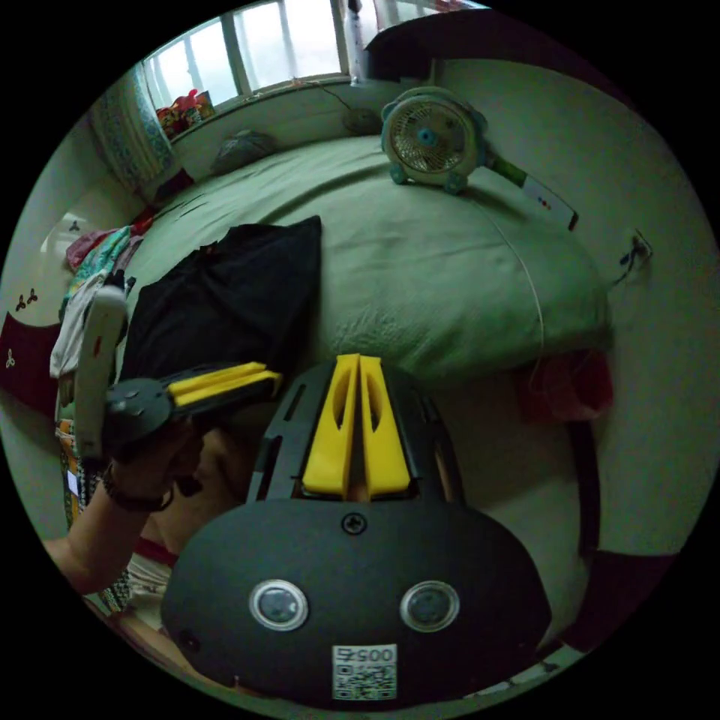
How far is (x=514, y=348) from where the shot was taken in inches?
12.66

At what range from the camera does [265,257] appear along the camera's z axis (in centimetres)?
37.7

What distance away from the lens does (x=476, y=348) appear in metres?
0.321

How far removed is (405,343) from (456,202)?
45.7cm

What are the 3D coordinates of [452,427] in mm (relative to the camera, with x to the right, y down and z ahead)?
(357, 240, 762)

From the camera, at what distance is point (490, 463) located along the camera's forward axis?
693 millimetres

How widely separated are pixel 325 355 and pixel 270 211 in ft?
1.478

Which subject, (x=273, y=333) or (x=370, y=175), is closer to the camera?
(x=273, y=333)

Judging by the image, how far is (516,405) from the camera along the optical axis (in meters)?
0.762

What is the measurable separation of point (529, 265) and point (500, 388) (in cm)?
60.2

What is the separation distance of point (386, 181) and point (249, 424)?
73.7cm

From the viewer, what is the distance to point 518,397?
760 mm

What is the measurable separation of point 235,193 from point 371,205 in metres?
0.680

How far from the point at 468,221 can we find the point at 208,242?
2.358ft

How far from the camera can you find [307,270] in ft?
1.132

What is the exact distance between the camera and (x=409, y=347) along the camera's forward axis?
1.048ft

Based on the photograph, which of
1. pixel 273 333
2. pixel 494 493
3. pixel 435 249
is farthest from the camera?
pixel 494 493

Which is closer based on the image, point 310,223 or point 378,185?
point 310,223

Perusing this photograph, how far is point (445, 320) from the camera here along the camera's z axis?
1.048 ft

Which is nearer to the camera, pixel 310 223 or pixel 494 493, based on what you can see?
pixel 310 223

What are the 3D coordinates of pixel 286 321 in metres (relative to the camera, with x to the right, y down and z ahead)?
(-0.120, -0.071, 0.318)

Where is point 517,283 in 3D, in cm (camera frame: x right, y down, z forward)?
(30.3, -16.1, 32.7)

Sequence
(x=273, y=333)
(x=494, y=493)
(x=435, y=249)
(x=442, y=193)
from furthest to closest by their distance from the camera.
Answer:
(x=494, y=493)
(x=442, y=193)
(x=435, y=249)
(x=273, y=333)
